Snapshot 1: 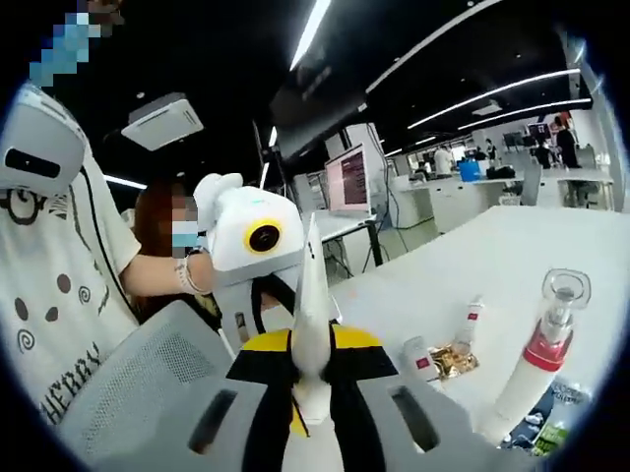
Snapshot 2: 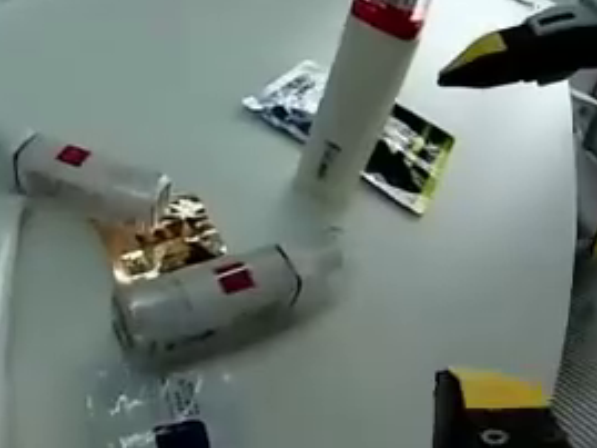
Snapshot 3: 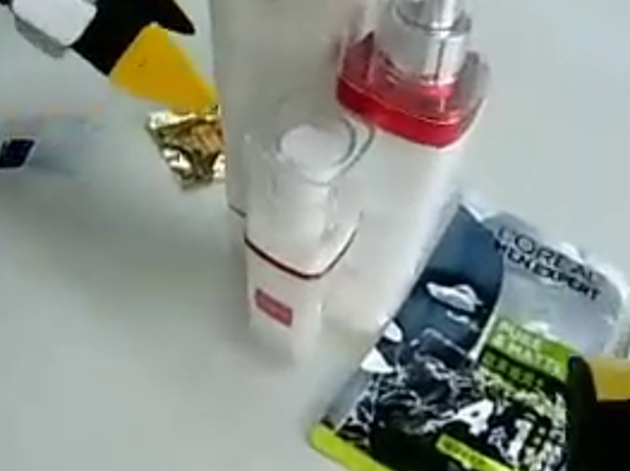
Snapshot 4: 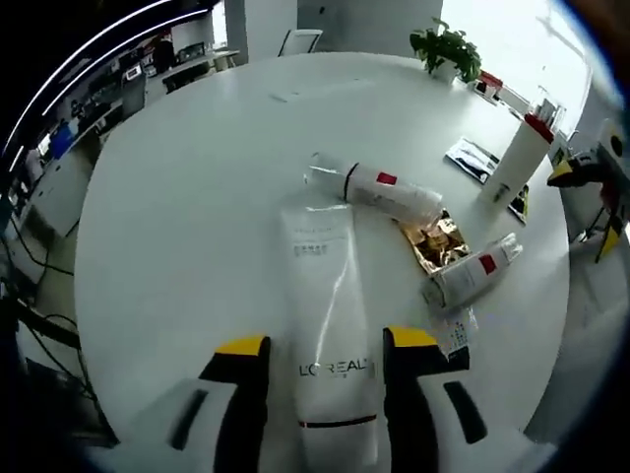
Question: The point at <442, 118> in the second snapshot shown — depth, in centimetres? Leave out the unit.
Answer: 43.9

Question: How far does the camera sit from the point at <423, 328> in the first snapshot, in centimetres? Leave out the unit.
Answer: 27.7

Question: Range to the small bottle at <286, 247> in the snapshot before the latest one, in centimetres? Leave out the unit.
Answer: 14.0

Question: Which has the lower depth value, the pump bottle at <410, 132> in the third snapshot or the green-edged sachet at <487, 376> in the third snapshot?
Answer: pump bottle

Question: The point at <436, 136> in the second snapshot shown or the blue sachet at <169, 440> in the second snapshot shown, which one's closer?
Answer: blue sachet at <169, 440> in the second snapshot shown

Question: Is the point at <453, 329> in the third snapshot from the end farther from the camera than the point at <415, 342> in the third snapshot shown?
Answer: Yep.

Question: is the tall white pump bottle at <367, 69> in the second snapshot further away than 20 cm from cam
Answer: Yep.

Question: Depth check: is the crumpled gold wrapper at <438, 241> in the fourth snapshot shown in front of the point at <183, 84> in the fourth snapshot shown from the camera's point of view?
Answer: Yep.

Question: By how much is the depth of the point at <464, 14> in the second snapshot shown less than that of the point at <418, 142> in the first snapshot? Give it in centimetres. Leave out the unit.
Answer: 389.0

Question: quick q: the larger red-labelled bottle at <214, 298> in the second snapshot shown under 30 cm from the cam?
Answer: Yep.

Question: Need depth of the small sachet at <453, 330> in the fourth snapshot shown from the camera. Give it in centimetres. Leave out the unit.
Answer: 11.9

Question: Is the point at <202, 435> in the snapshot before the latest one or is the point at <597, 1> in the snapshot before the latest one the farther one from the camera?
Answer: point at <597, 1> in the snapshot before the latest one

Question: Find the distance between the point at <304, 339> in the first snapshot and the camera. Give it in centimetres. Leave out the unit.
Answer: 8.2

